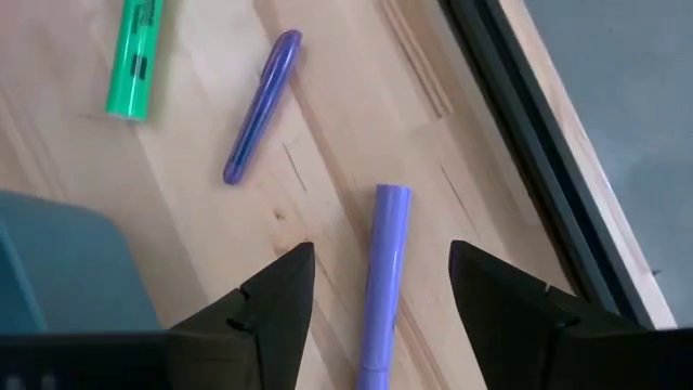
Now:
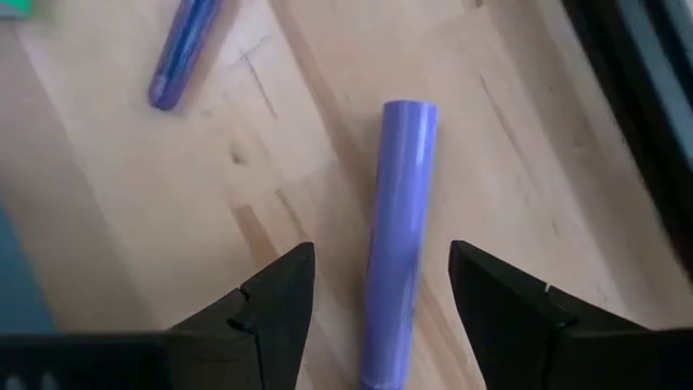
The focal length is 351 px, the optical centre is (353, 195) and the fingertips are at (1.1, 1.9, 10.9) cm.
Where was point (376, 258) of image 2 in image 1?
[371, 283]
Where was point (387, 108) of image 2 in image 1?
[378, 188]
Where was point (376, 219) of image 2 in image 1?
[371, 259]
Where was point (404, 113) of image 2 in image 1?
[390, 193]
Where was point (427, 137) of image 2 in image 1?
[404, 209]
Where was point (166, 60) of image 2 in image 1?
[236, 153]
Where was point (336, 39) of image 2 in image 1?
[346, 139]
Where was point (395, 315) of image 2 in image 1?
[383, 318]
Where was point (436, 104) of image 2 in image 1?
[411, 187]
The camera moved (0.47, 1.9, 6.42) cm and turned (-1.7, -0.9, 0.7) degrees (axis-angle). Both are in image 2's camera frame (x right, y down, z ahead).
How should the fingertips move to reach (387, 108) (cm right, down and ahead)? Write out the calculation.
In image 1: (378, 188)
Lens distortion: small
Corrected for the turn = (378, 188) rotated by (1.7, 0.9, -0.7) degrees = (383, 177)
Parallax in y = 177 − 108 = 69 px
Pixels from centre = 177 − 195 = -18 px
Depth = (focal length × move down − pixels from centre × move ahead) ÷ parallax = (351 × 1.9 − (-18) × 6.42) ÷ 69 = (666.9 − (-115.56)) ÷ 69 = 782.46 ÷ 69 = 11.3 cm
Right of the camera = (x − centre x) × depth ÷ focal length = (387 − 353) × 11.3 ÷ 351 = 1.1 cm
Down from the camera = (y − centre y) × depth ÷ focal length = (108 − 195) × 11.3 ÷ 351 = -2.8 cm
From the fingertips = (right, down, depth) − fingertips = (1.1, -2.8, 11.3) − (1.1, 1.9, 10.9) = (0.0, -4.7, 0.4) cm
Would closing now pinch that exact spot? no
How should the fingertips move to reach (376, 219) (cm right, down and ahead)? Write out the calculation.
In image 1: (371, 259)
Lens distortion: small
Corrected for the turn = (371, 259) rotated by (1.7, 0.9, -0.7) degrees = (377, 248)
Parallax in y = 248 − 219 = 29 px
Pixels from centre = 248 − 195 = 53 px
Depth = (focal length × move down − pixels from centre × move ahead) ÷ parallax = (351 × 1.9 − 53 × 6.42) ÷ 29 = (666.9 − 340.26) ÷ 29 = 326.64 ÷ 29 = 11.3 cm
Right of the camera = (x − centre x) × depth ÷ focal length = (376 − 353) × 11.3 ÷ 351 = 0.7 cm
Down from the camera = (y − centre y) × depth ÷ focal length = (219 − 195) × 11.3 ÷ 351 = 0.8 cm
From the fingertips = (right, down, depth) − fingertips = (0.7, 0.8, 11.3) − (1.1, 1.9, 10.9) = (-0.4, -1.1, 0.4) cm
Would closing now pinch that exact spot? maybe
